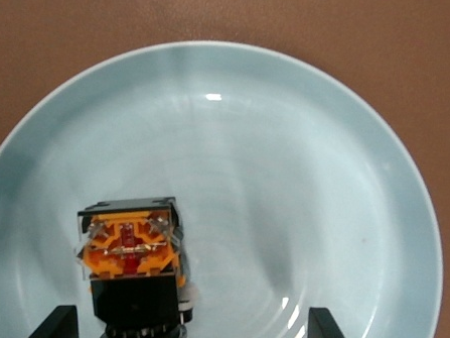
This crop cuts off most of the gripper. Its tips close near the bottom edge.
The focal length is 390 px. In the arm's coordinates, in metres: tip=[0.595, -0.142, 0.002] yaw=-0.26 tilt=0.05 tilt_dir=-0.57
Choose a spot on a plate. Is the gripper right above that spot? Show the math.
Plate: pixel (302, 197)
Where the gripper would land: (193, 328)
Error right in the image ~ 0.048 m
Error up in the image ~ 0.054 m
Image right, in the arm's axes = (cos(yaw), sin(yaw)) = (cos(-0.26), sin(-0.26)) = (0.966, -0.257)
Image up, in the arm's axes = (-sin(yaw), cos(yaw)) = (0.257, 0.966)
Move = error right * image right + error up * image up = 0.048 * (0.966, -0.257) + 0.054 * (0.257, 0.966) = (0.060, 0.040) m
New position = tip + move = (0.595, -0.142) + (0.060, 0.040) = (0.655, -0.102) m
Distance to move = sqrt(0.060**2 + 0.040**2) = 0.072 m
Lined up (within 0.02 m)? 0.072 >= 0.02, so no
